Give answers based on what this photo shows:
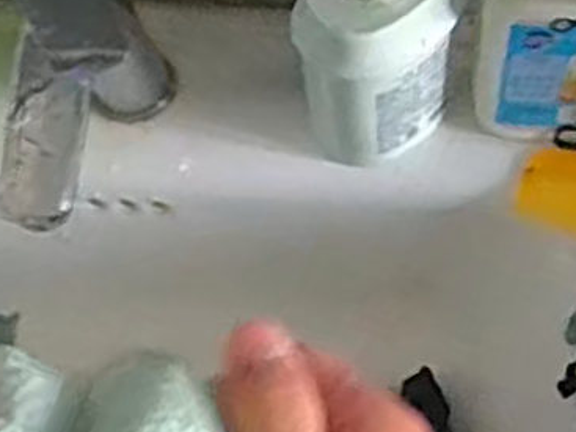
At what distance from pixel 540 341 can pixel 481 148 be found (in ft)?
0.375

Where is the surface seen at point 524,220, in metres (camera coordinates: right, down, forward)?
(0.129, 0.003, 0.577)

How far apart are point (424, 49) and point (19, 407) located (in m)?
0.300

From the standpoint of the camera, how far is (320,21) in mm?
507

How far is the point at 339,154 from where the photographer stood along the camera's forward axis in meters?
0.602

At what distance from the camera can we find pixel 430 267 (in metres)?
0.625

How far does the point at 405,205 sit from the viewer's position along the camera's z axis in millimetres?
610

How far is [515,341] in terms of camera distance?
594 millimetres

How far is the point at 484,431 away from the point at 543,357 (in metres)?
0.064

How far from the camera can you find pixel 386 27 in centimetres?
50.4

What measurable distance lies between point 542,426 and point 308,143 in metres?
0.206

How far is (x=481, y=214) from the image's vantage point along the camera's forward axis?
592 mm

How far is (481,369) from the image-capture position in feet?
2.014

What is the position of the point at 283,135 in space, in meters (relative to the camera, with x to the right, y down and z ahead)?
(-0.002, -0.047, 0.628)

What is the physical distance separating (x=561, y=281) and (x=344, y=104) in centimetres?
15.1

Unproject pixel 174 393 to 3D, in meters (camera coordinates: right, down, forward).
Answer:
(-0.031, 0.049, 0.300)

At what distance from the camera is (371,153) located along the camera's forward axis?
0.597 metres
